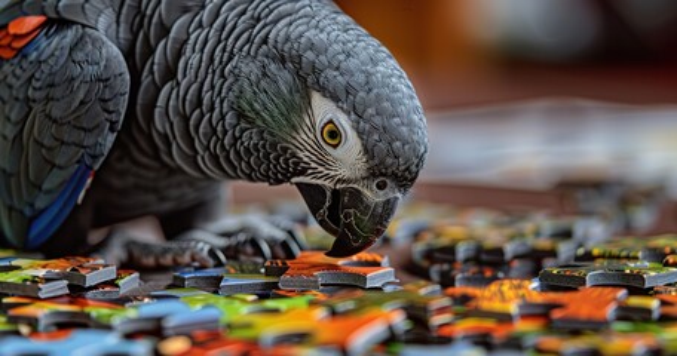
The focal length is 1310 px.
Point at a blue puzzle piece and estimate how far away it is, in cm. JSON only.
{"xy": [169, 318], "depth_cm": 42.6}
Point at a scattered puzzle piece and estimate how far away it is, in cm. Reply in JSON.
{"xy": [330, 270], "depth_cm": 49.0}
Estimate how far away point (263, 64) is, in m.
0.501
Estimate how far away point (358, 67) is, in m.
0.479
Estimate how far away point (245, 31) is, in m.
0.512
